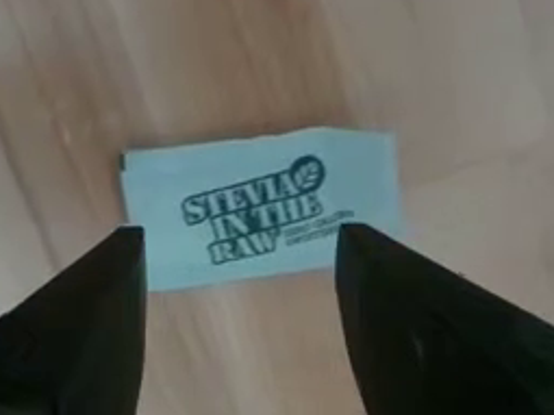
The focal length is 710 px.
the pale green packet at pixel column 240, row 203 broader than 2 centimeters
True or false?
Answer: True.
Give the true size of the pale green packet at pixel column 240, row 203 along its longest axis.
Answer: 6.3 centimeters.
